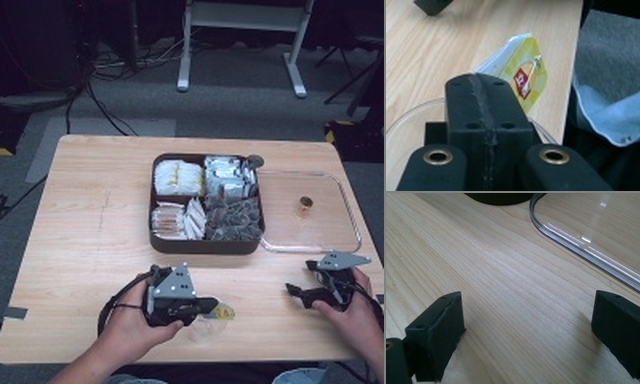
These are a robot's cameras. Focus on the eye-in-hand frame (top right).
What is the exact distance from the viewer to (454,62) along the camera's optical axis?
277mm

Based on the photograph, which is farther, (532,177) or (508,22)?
(508,22)

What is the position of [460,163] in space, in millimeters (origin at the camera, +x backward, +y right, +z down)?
(-76, -12, 15)

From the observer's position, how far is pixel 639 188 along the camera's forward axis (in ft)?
0.892

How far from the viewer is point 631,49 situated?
1.466 m

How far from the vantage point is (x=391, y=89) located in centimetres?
24.2

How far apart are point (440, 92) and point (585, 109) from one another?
0.476ft

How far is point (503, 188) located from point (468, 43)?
0.220m

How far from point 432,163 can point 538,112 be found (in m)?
0.198

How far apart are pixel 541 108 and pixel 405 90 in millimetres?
105

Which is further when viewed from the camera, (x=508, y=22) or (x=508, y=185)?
(x=508, y=22)

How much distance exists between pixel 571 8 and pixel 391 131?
234 millimetres

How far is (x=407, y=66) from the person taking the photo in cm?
26.0

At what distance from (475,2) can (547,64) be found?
9.6cm

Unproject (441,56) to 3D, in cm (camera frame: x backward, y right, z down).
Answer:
(-27.8, -5.9, -3.3)

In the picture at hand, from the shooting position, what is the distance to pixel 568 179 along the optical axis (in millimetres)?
74

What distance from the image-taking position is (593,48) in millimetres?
1411

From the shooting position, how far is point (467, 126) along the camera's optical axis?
91 millimetres

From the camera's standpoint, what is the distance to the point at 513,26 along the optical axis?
0.328 m

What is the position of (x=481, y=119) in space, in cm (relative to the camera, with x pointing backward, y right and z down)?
(-9.4, -0.9, 0.7)
